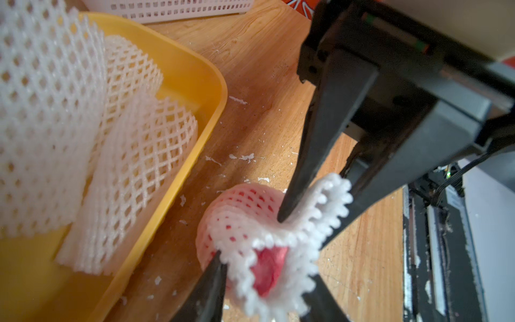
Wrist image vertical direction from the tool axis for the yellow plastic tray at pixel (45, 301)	Down
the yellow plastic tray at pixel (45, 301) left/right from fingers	Left by 0.148 m
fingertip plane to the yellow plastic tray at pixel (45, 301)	0.006 m
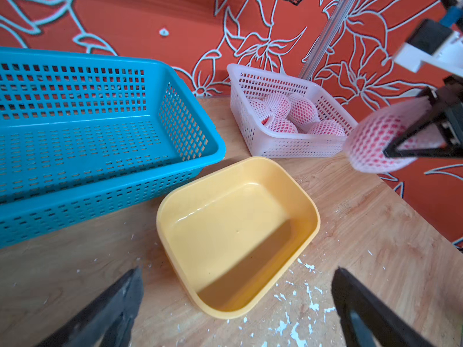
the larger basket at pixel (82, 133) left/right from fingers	Left by 0.275 m
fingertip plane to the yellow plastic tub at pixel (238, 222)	0.200 m
